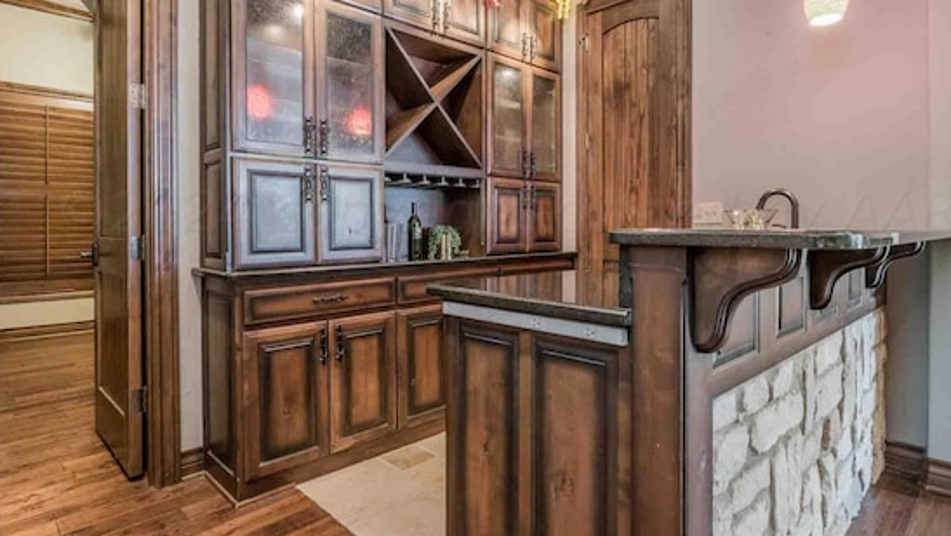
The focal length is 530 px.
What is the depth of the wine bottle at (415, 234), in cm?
322.7
